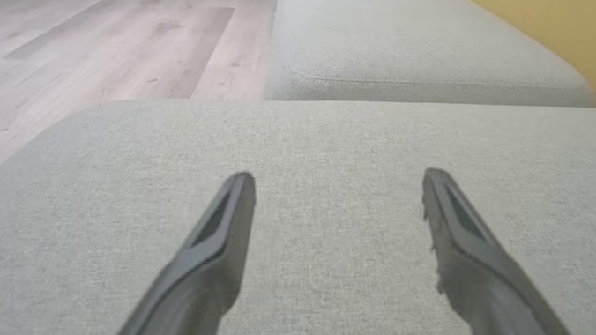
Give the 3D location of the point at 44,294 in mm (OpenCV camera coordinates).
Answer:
(-145, 73, 261)

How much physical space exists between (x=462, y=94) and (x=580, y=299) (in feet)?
1.509

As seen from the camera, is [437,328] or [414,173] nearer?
[437,328]

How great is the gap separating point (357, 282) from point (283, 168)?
131 mm

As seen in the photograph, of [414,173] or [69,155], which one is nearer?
[414,173]

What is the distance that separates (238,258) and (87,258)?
23.0 cm

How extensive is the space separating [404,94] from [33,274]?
1.743 feet

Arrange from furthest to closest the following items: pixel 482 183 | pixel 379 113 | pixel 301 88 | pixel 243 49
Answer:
1. pixel 243 49
2. pixel 301 88
3. pixel 379 113
4. pixel 482 183

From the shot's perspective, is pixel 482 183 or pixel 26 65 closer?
pixel 482 183

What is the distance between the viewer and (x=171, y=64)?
1.592m

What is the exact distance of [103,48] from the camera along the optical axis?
1.727m

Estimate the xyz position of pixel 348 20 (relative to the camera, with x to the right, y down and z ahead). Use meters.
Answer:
(0.099, -0.286, 0.819)

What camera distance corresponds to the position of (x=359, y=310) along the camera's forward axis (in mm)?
245

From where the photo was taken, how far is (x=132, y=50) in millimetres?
1706

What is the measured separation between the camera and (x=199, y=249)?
82mm

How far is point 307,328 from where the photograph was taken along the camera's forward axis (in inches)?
9.33

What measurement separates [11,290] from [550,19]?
1.014m

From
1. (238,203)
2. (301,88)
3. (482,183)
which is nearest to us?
(238,203)

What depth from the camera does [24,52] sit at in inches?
64.99

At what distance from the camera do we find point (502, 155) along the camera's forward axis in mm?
376

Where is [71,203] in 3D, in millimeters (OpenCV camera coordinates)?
(-166, 26, 331)

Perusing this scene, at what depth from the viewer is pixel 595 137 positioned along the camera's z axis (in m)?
0.413

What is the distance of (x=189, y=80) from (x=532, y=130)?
1247 mm
